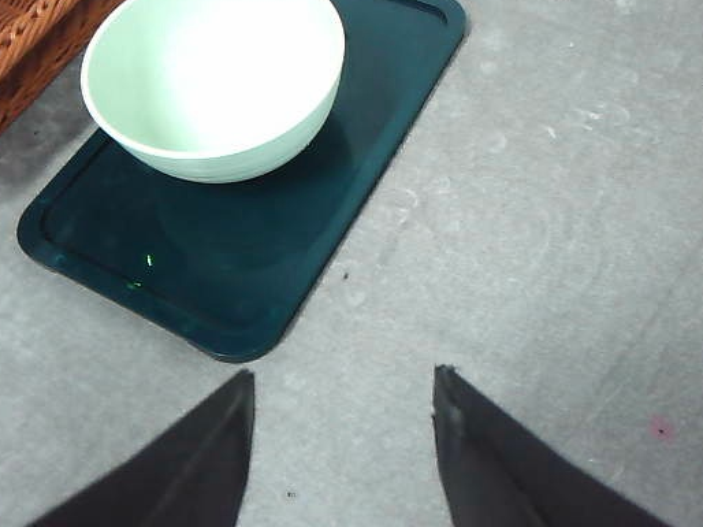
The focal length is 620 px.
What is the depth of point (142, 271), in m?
0.32
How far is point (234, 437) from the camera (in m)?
0.10
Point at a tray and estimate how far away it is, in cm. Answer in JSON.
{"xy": [218, 263], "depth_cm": 32.0}
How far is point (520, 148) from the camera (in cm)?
34.8
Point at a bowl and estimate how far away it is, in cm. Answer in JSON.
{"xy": [209, 74], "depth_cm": 36.2}
